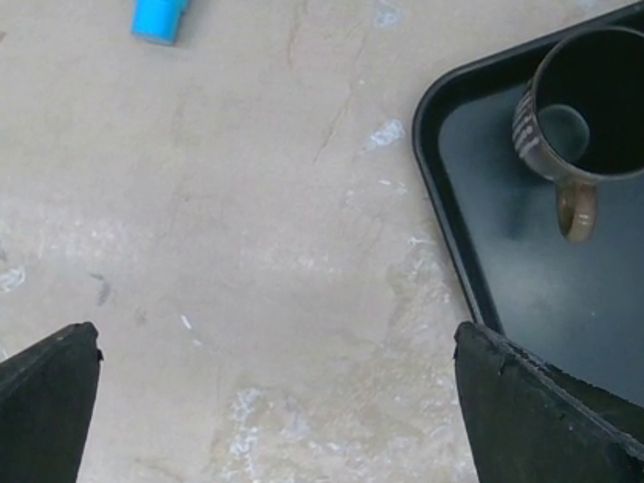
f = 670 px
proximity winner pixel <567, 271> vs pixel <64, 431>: Pixel <64, 431>
